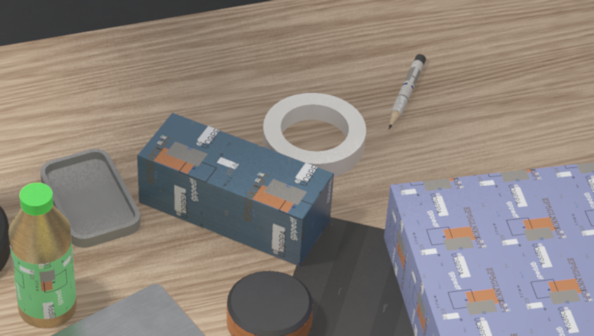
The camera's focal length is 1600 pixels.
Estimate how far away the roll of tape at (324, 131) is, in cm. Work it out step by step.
True span ≈ 11.7 cm
Edges: (270, 109), (363, 148)
Apparent span = √((363 − 270)² + (148 − 109)²) = 101 px
Distance from the camera = focal length × true span ÷ apparent span = 1600 × 11.7 ÷ 101 = 185.3 cm
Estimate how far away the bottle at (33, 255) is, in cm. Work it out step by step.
True span ≈ 5.8 cm
Edges: (11, 258), (72, 252)
Apparent span = √((72 − 11)² + (258 − 252)²) = 61 px
Distance from the camera = focal length × true span ÷ apparent span = 1600 × 5.8 ÷ 61 = 152.1 cm
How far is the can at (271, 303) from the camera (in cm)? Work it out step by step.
True span ≈ 8.4 cm
Edges: (227, 303), (312, 303)
Apparent span = 312 − 227 = 85 px
Distance from the camera = focal length × true span ÷ apparent span = 1600 × 8.4 ÷ 85 = 158.1 cm
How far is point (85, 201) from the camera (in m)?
1.70
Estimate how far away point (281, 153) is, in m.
1.74
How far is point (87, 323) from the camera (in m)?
1.57
